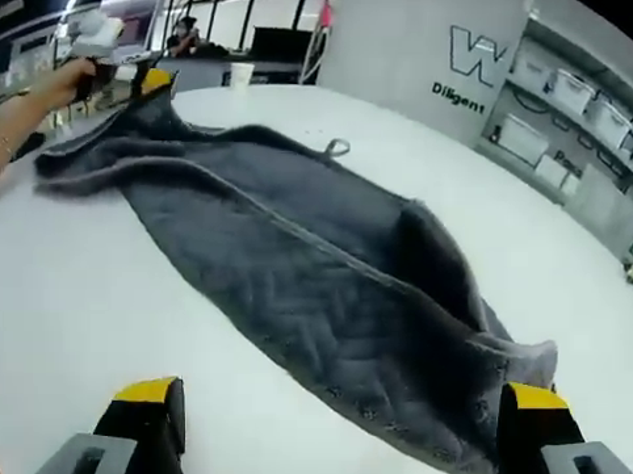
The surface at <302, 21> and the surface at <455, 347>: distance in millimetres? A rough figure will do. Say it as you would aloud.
four thousand one hundred twenty millimetres

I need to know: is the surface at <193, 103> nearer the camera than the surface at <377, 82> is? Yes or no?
yes

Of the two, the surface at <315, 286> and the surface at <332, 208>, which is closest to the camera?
the surface at <315, 286>

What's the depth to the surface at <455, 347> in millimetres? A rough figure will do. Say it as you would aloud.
one hundred twenty-four millimetres

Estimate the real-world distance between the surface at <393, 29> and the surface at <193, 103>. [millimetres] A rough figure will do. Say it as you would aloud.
two thousand four hundred eighty-seven millimetres

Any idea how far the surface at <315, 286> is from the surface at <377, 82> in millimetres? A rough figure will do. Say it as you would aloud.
two thousand eight hundred nine millimetres

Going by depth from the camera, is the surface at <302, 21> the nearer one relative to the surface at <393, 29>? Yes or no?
no

